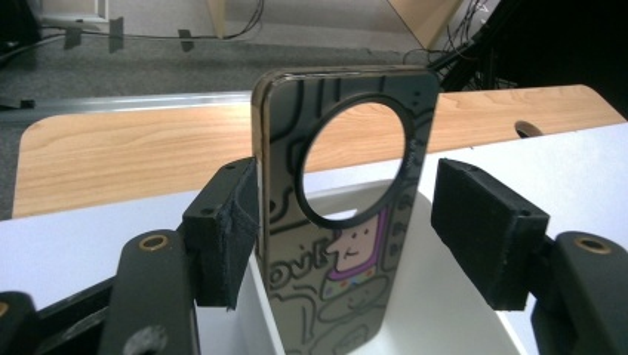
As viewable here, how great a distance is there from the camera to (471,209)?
0.085 m

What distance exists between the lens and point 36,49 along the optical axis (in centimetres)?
111.8

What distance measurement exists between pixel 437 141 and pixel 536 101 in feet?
0.787

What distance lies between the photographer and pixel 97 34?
4.039 feet

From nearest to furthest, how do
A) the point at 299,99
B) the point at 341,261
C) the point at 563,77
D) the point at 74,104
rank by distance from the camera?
the point at 299,99 → the point at 341,261 → the point at 74,104 → the point at 563,77

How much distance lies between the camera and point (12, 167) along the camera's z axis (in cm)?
87.0

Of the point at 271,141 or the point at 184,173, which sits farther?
the point at 184,173

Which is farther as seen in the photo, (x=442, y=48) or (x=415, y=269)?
(x=442, y=48)

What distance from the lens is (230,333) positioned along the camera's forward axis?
0.190 meters

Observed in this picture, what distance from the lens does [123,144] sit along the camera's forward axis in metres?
0.255

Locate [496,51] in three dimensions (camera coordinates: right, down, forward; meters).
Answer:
(0.796, -0.552, 1.388)

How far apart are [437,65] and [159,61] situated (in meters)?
1.197

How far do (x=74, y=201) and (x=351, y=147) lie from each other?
9.34 inches

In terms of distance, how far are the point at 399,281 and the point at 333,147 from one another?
6.61 inches

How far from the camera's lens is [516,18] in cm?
126.8

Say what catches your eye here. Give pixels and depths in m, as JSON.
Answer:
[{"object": "bin", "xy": [445, 303], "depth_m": 0.159}, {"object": "case", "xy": [348, 274], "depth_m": 0.151}]

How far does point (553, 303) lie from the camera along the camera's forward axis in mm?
64

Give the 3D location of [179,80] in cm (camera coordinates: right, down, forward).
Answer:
(-50.5, -36.7, 120.9)
